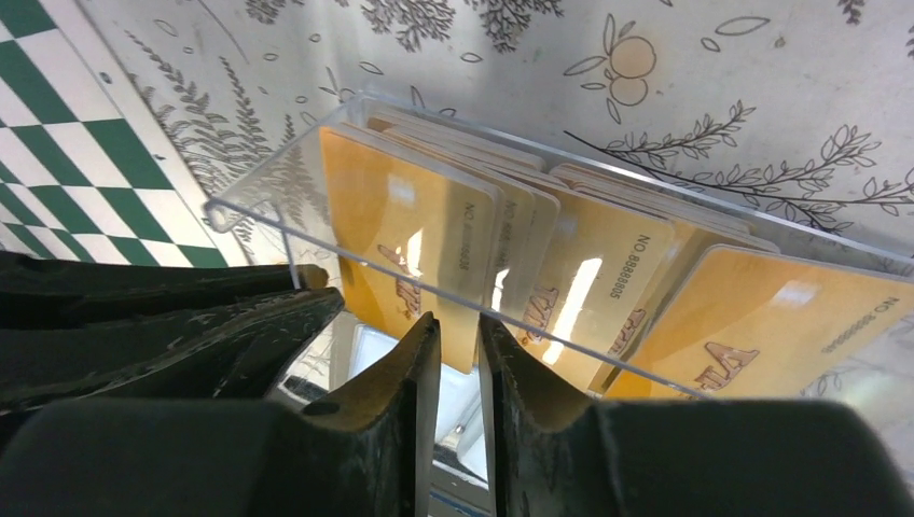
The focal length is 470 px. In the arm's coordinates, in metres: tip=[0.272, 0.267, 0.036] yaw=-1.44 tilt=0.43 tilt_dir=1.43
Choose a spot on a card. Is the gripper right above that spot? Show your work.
Card: at (770, 315)
Where the gripper would land: (464, 311)
Gap right in the image ≈ 0.082 m
Gap up in the image ≈ 0.022 m
Image right, in the arm's axes = (cos(yaw), sin(yaw)) = (cos(-1.44), sin(-1.44)) = (0.130, -0.991)
Image up, in the arm's axes = (-sin(yaw), cos(yaw)) = (0.991, 0.130)
Move = gap right * image right + gap up * image up = 0.082 * (0.130, -0.991) + 0.022 * (0.991, 0.130) = (0.032, -0.078) m
Goal = tip + move = (0.272, 0.267) + (0.032, -0.078) = (0.304, 0.189) m
Length of the move = sqrt(0.032^2 + (-0.078)^2) = 0.084 m
Lined up (within 0.02 m)? 0.084 >= 0.02, so no
